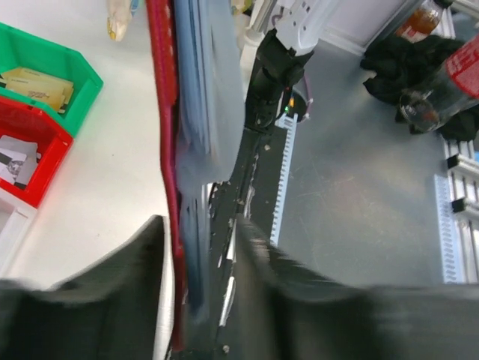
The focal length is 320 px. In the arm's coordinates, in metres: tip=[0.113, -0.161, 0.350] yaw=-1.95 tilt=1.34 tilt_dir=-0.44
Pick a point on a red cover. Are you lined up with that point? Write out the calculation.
Red cover: at (168, 63)
Where the gripper would land if it went straight down: (145, 299)
Error right in the image ≈ -0.025 m (measured in the arm's xy plane; from this camera angle, the point appears right of the landing spot)
Error up in the image ≈ 0.015 m
Image right, in the arm's axes = (cos(yaw), sin(yaw)) = (cos(-1.95), sin(-1.95)) = (-0.370, -0.929)
Image up, in the arm's axes = (-sin(yaw), cos(yaw)) = (0.929, -0.370)
Move = error right × image right + error up × image up = -0.025 × (-0.370, -0.929) + 0.015 × (0.929, -0.370) = (0.023, 0.018) m
New position = tip + move = (0.113, -0.161) + (0.023, 0.018) = (0.136, -0.143) m
Length of the move = √(0.023² + 0.018²) = 0.029 m
Lined up (within 0.02 m)? 0.029 ≥ 0.02, so no
